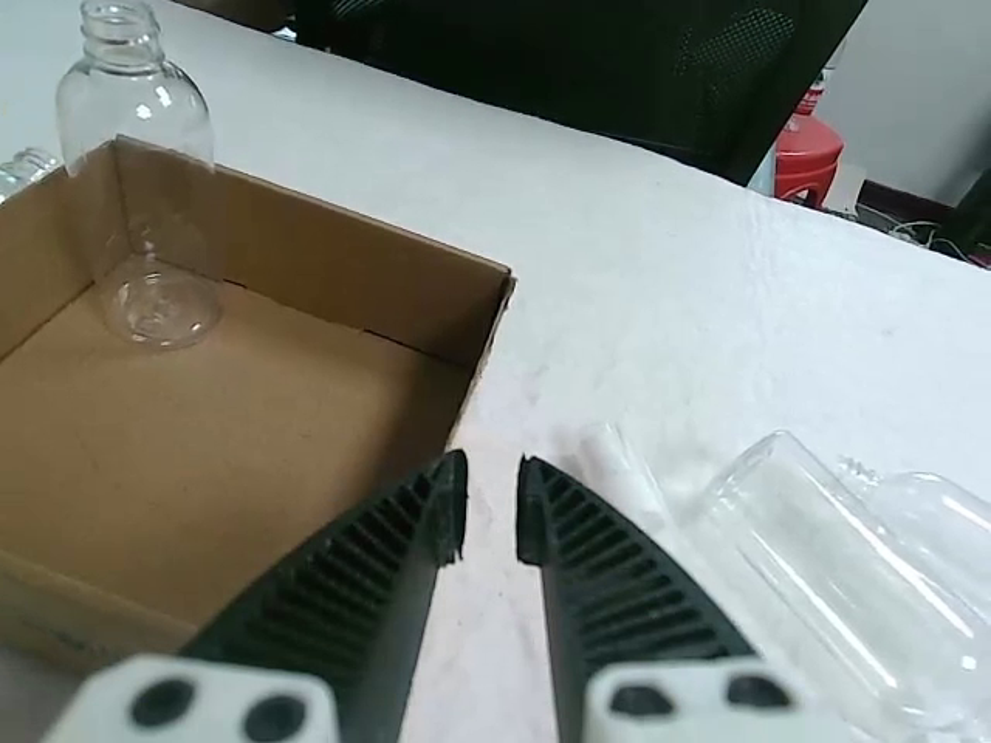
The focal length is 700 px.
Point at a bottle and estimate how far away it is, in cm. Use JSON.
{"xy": [132, 109], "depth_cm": 20.2}
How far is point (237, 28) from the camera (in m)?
0.43
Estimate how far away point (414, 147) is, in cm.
39.2
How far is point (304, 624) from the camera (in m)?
0.09
